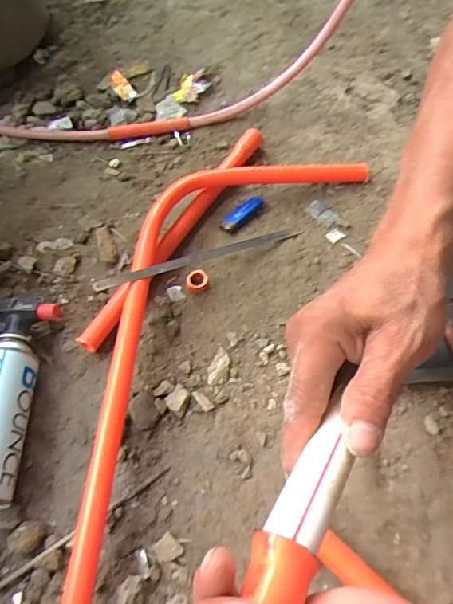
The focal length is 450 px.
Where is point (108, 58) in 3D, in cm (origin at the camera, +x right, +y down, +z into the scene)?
(-20.1, -41.7, 76.4)

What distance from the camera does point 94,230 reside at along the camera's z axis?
64.3 centimetres

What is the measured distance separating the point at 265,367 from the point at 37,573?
324mm

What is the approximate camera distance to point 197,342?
1.880ft

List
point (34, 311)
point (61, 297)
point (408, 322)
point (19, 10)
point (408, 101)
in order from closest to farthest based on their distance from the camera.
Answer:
point (408, 322) → point (34, 311) → point (61, 297) → point (19, 10) → point (408, 101)

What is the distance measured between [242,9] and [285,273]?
1.883 ft

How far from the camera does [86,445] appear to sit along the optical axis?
0.512 metres

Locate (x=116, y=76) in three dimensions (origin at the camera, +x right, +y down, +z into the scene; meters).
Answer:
(-0.184, -0.379, 0.751)

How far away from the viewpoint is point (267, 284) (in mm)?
619

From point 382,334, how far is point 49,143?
2.158ft

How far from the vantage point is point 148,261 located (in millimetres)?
596

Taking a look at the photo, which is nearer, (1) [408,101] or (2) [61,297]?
(2) [61,297]

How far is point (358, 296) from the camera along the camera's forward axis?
249 mm

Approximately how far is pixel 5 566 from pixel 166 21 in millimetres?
838

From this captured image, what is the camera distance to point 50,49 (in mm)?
748

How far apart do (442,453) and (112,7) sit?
2.737ft

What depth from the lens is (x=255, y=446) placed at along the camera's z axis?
501mm

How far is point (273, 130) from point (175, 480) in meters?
0.573

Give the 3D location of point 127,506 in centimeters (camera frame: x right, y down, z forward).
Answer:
(-10.5, 21.7, 47.3)

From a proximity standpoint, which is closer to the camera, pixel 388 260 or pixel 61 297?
pixel 388 260

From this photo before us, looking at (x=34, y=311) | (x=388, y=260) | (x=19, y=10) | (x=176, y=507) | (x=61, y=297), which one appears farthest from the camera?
(x=19, y=10)

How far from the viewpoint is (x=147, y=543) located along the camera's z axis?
0.453 metres

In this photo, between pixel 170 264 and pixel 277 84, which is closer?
pixel 170 264
